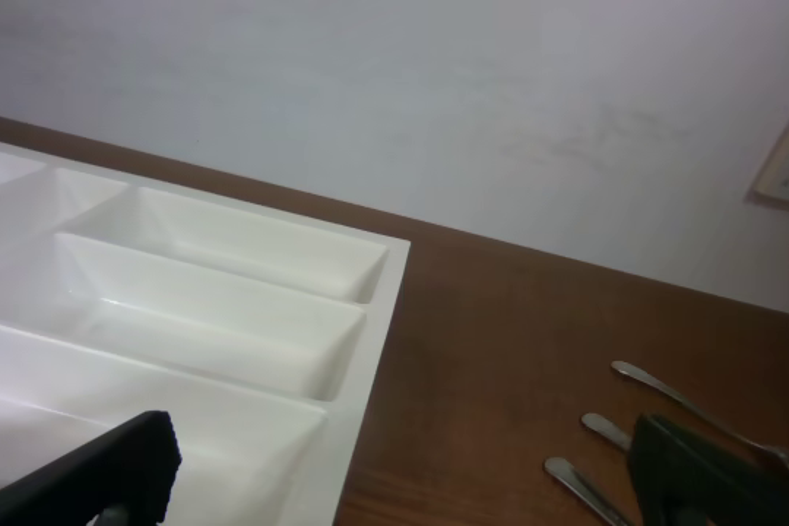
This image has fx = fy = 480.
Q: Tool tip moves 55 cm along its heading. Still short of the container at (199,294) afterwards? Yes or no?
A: No.
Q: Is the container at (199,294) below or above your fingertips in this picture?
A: Above.
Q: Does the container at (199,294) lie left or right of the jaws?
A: Left!
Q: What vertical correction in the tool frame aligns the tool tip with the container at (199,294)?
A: 9.9 cm down.
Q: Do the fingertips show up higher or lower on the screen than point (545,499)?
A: Higher.
